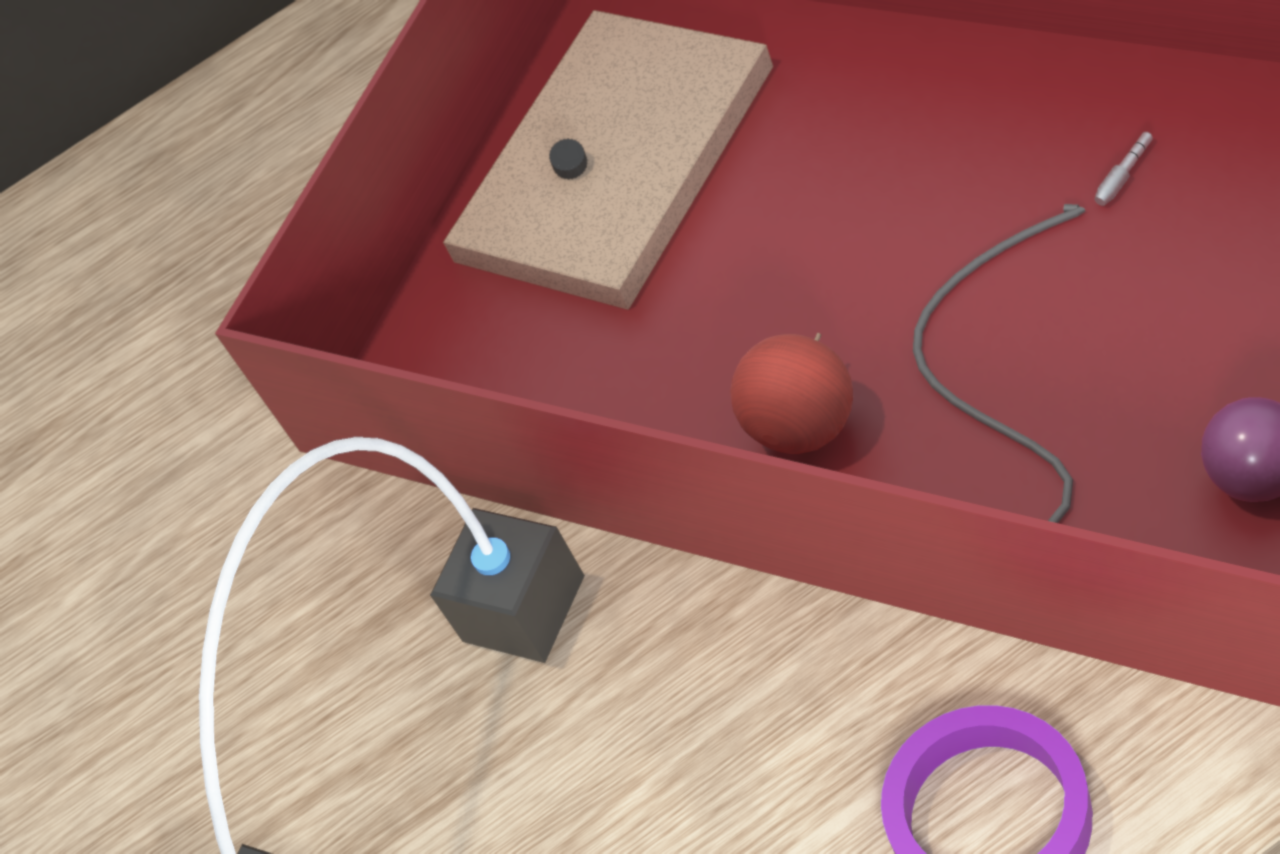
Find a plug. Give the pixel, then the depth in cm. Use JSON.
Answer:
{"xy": [1121, 172], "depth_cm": 122.4}

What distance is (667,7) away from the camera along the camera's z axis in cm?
141.1

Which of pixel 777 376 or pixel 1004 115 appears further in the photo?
pixel 1004 115

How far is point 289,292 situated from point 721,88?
11.65 inches

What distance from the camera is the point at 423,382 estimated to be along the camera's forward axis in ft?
3.72

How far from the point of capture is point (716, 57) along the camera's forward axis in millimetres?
1344

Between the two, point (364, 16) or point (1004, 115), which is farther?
point (364, 16)

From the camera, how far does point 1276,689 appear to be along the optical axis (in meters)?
1.02

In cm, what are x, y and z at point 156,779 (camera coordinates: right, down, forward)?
(-26.4, 19.3, 118.5)

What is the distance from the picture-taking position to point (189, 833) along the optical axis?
3.806ft

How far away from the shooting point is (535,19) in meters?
1.42

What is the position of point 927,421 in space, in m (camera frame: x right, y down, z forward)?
(0.156, -0.003, 1.177)

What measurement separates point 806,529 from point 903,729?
0.363 feet

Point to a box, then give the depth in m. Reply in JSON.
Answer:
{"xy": [634, 146], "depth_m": 1.320}

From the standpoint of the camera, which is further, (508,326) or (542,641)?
(508,326)

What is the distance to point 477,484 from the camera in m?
1.22

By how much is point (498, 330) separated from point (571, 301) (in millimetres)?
47

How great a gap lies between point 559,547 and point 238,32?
1.803 ft

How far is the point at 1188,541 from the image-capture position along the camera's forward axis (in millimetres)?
1094
